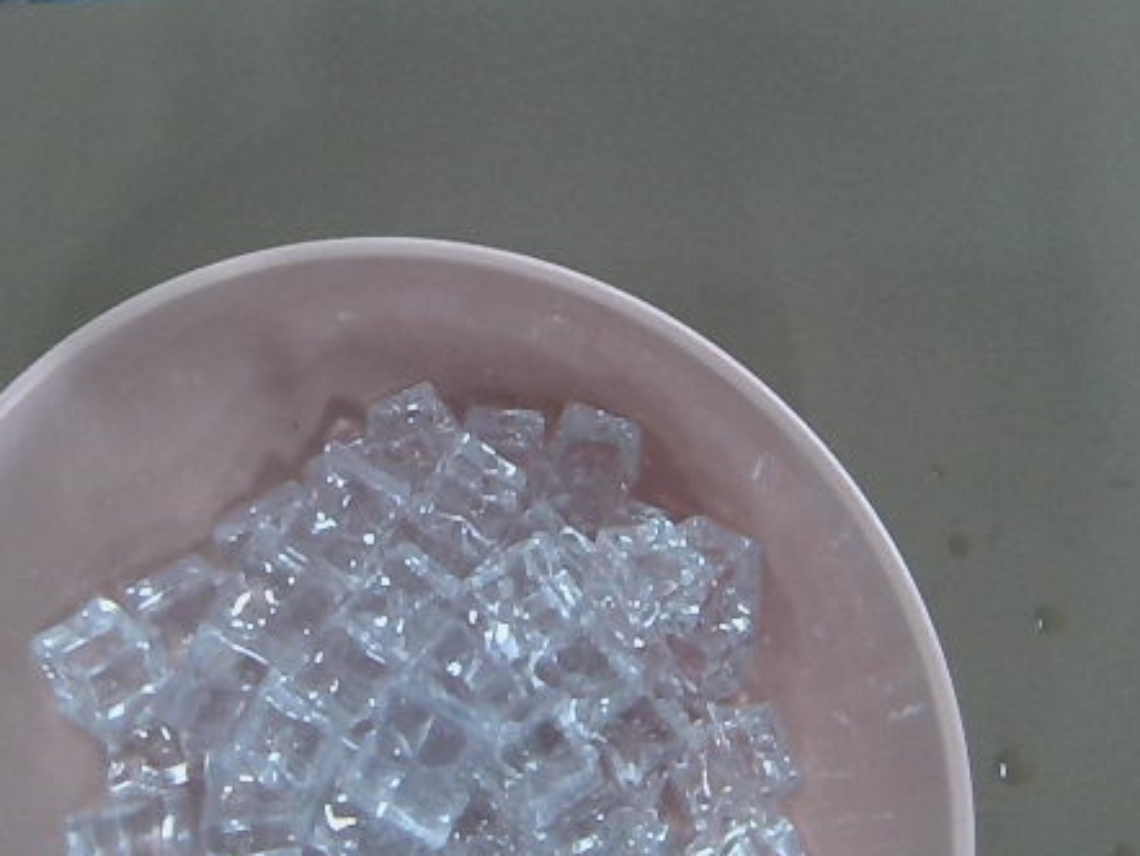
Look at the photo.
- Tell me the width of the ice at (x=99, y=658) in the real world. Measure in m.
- 0.026 meters or so.
